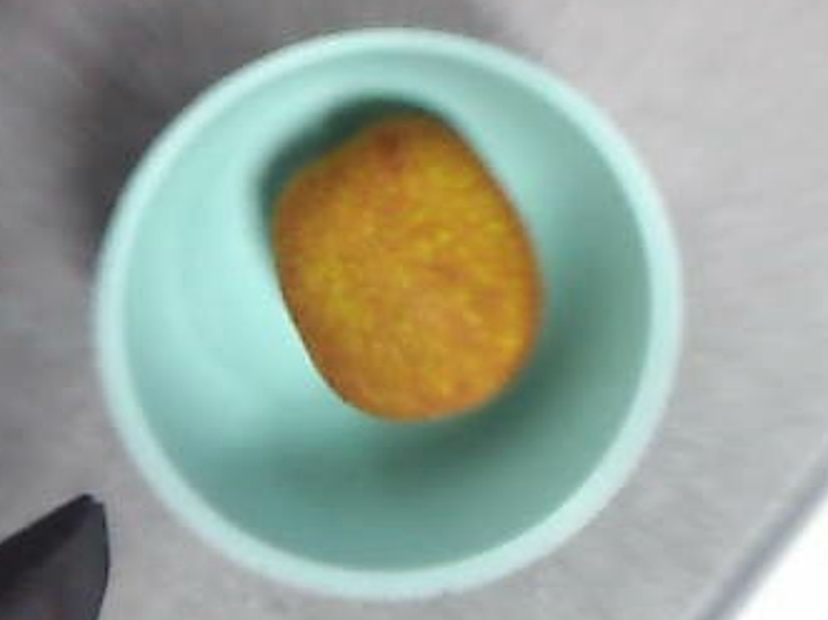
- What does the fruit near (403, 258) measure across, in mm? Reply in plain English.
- The span of the fruit near (403, 258) from edge to edge is 57mm.
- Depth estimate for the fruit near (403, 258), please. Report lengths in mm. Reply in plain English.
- The depth of the fruit near (403, 258) is 250mm.
